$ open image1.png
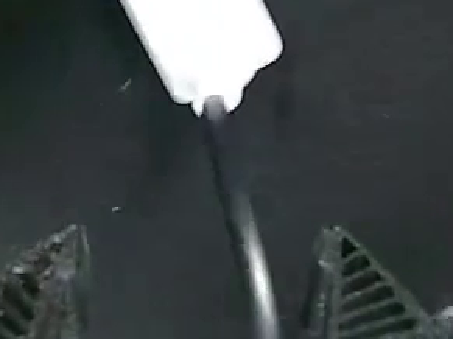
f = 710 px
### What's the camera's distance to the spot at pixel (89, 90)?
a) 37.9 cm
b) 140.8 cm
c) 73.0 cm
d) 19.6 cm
d)

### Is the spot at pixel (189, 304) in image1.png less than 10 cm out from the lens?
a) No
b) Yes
a)

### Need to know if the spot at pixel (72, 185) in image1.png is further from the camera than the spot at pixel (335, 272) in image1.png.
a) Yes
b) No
a)

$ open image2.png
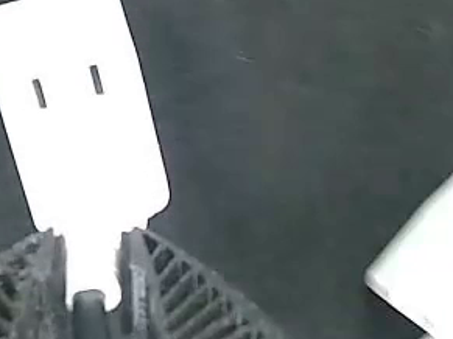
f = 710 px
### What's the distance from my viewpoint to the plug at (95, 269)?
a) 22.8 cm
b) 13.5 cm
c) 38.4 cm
b)

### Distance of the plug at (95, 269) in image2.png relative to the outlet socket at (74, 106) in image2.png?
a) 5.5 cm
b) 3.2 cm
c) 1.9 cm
b)

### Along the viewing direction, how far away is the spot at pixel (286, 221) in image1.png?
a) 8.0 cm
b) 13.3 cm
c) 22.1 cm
c)

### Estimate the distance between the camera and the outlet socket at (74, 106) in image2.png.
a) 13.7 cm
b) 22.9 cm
a)

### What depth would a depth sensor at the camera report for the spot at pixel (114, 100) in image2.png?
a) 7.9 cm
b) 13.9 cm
b)

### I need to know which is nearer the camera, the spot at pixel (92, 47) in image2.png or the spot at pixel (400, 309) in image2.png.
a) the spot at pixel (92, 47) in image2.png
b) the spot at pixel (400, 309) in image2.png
a)

